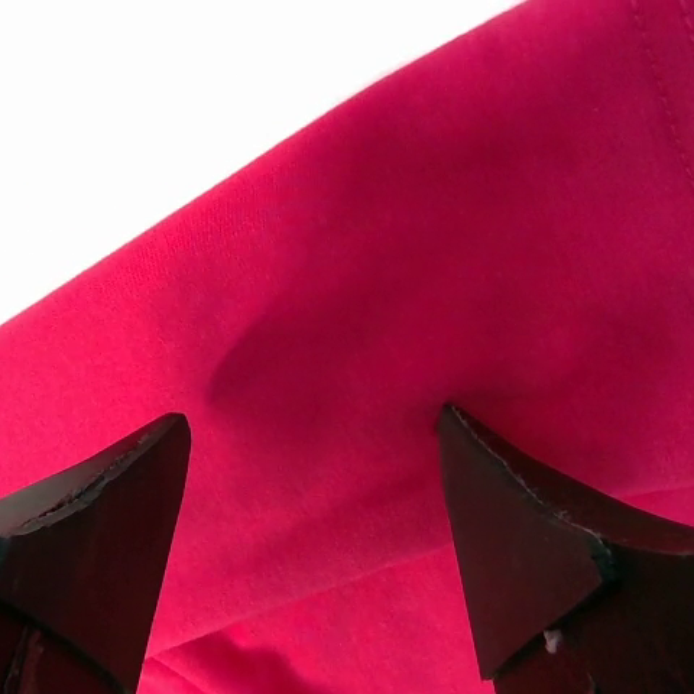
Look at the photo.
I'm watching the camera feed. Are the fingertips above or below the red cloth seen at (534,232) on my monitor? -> below
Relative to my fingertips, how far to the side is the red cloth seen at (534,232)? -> 50mm to the right
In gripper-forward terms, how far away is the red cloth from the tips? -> about 20mm
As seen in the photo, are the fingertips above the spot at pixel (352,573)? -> yes
